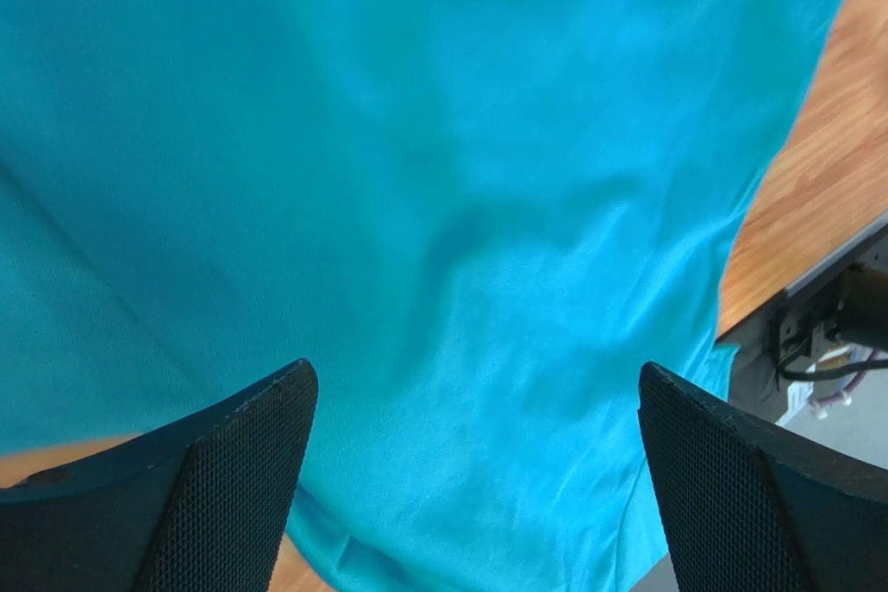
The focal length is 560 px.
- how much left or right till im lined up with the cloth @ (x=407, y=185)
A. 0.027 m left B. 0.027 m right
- A
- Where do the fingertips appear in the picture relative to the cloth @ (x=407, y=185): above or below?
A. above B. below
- B
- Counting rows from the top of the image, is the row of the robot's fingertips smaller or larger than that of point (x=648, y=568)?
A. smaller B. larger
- A
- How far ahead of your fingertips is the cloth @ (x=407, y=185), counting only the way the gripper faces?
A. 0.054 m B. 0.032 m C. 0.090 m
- C
